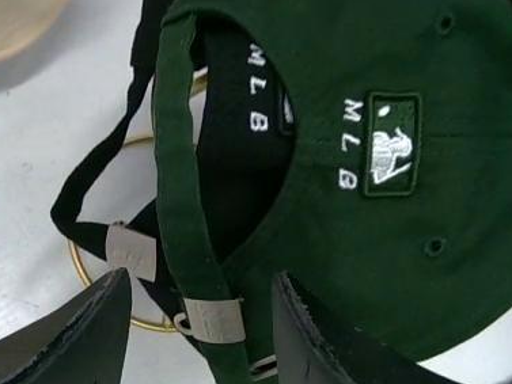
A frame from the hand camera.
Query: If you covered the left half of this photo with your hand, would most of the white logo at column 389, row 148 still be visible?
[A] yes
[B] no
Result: A
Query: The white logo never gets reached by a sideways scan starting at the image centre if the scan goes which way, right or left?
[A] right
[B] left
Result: B
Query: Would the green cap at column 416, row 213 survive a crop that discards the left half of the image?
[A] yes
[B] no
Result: A
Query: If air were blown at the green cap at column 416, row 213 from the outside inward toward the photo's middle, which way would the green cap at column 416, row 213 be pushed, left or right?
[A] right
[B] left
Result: B
